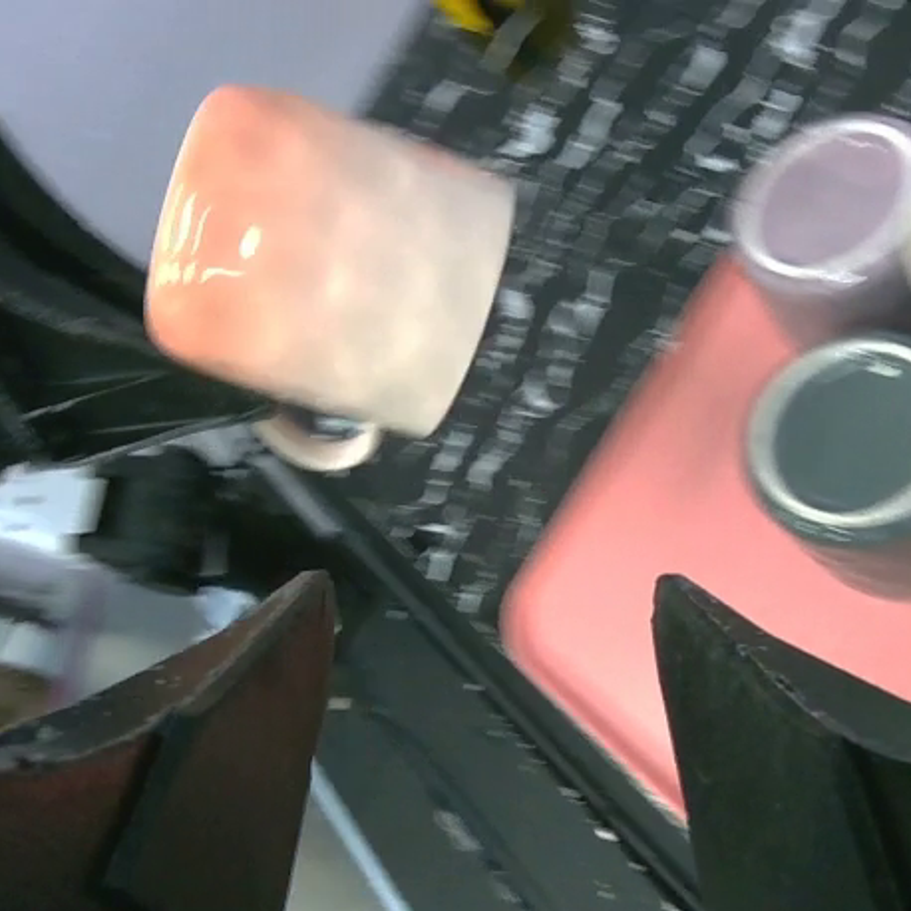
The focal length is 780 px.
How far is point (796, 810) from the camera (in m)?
0.08
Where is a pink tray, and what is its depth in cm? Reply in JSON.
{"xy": [659, 506], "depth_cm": 41.1}
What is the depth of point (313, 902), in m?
0.47
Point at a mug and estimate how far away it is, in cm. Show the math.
Location: (331, 249)
Edge pixels: (157, 231), (476, 344)
Size in the image = √((476 - 157)² + (344 - 231)²) = 338 px
Actual size ≈ 8.8 cm
Distance = focal length · actual size / size in the image = 780 · 8.8 / 338 = 20.3 cm
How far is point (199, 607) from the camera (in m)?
0.63
